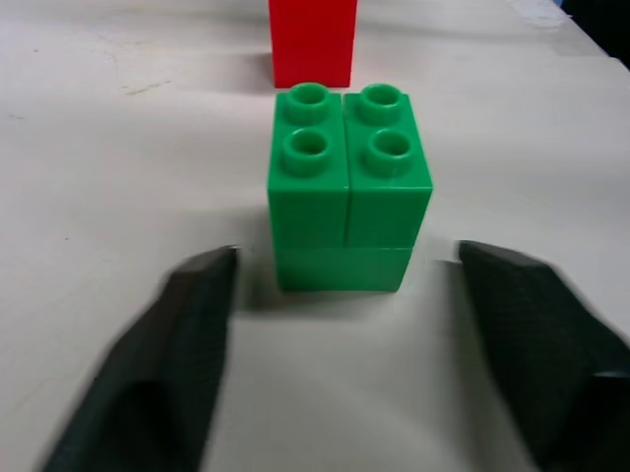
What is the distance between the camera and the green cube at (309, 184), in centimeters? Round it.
7 cm

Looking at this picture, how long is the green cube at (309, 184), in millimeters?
38 mm

